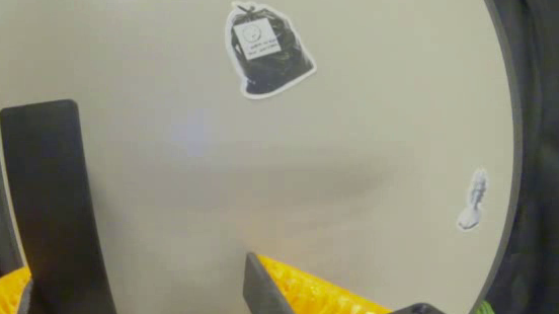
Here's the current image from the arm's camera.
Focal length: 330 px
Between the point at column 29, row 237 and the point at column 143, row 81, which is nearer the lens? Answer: The point at column 29, row 237.
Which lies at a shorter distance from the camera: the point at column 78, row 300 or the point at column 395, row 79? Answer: The point at column 78, row 300.
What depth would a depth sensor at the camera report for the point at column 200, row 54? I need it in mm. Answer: About 157 mm.
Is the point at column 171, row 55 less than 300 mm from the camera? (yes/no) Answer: Yes.
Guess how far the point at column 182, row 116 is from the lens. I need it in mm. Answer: About 154 mm.
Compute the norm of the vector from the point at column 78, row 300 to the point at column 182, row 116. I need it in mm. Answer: About 109 mm.
